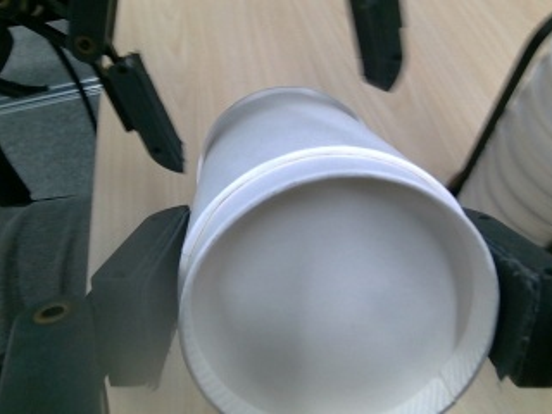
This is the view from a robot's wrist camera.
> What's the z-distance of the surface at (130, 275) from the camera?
6.7 centimeters
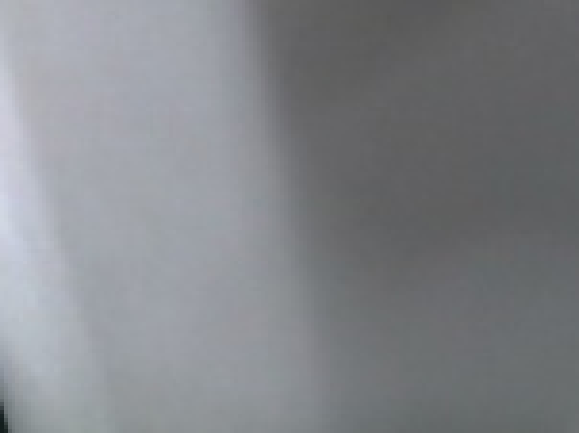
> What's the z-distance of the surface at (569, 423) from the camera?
6.1 centimeters
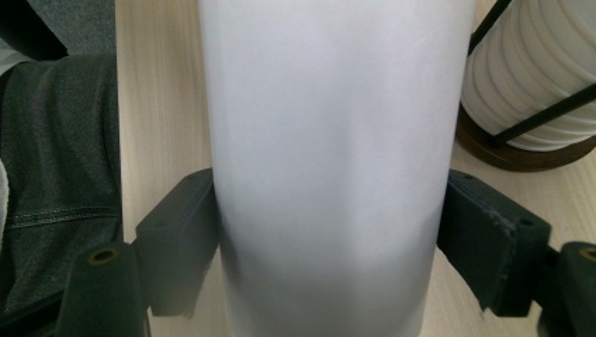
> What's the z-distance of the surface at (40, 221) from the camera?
25.7 centimeters
